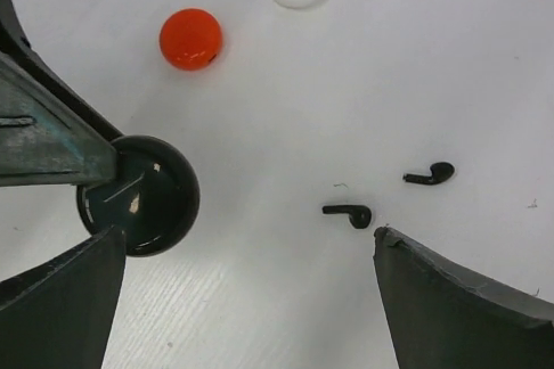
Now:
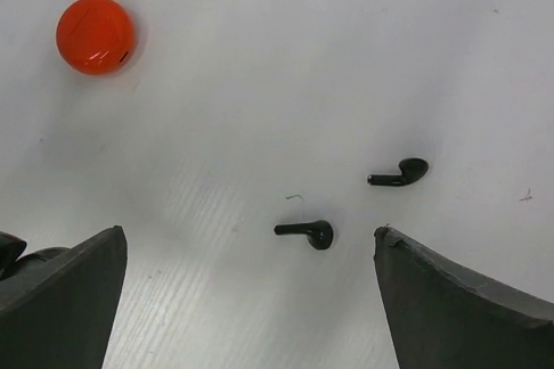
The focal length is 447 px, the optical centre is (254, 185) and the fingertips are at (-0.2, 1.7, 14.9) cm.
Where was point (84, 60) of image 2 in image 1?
[180, 57]
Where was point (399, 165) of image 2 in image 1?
[430, 167]
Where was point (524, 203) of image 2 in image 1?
[531, 209]
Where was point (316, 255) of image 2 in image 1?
[355, 232]
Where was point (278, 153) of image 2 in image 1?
[330, 148]
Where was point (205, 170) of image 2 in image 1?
[268, 156]
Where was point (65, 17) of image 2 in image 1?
[169, 21]
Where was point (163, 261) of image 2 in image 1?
[224, 226]
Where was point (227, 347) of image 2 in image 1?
[271, 302]
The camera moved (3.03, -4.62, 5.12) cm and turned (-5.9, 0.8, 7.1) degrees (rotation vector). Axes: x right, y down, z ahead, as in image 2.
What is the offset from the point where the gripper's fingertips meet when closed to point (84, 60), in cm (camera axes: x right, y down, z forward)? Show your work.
Same point in image 1: (180, 57)
Lens distortion: small
Without the rotation = (180, 57) rotated by (5.9, -0.8, -7.1) degrees = (152, 16)
Disparity in x = 152 - 84 = 68 px
Pixels from centre = 152 - 254 = -102 px
Depth = (focal length * move right - pixels from centre * move ahead) / disparity = (447 * 3.03 - (-102) * 5.12) / 68 = (1354.41 - (-522.24)) / 68 = 1876.65 / 68 = 27.6 cm
Right of the camera = (x - centre x) * depth / focal length = (84 - 254) * 27.6 / 447 = -10.5 cm
Down from the camera = (y - centre y) * depth / focal length = (60 - 185) * 27.6 / 447 = -7.7 cm
Offset = (right, down, depth) - fingertips = (-10.5, -7.7, 27.6) - (-0.2, 1.7, 14.9) = (-10.3, -9.4, 12.7) cm
If I closed now, would that point be between the fingertips? no
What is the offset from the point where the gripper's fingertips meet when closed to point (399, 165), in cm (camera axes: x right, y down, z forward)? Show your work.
Same point in image 1: (430, 167)
Lens distortion: small
Without the rotation = (430, 167) rotated by (5.9, -0.8, -7.1) degrees = (418, 99)
Disparity in y = 99 - 165 = -66 px
Pixels from centre = 99 - 185 = -86 px
Depth = (focal length * move down - pixels from centre * move ahead) / disparity = (447 * (-4.62) - (-86) * 5.12) / (-66) = (-2065.14 - (-440.32)) / (-66) = -1624.82 / (-66) = 24.6 cm
Right of the camera = (x - centre x) * depth / focal length = (399 - 254) * 24.6 / 447 = 8.0 cm
Down from the camera = (y - centre y) * depth / focal length = (165 - 185) * 24.6 / 447 = -1.1 cm
Offset = (right, down, depth) - fingertips = (8.0, -1.1, 24.6) - (-0.2, 1.7, 14.9) = (8.2, -2.8, 9.7) cm
If I closed now, would that point be between the fingertips? no
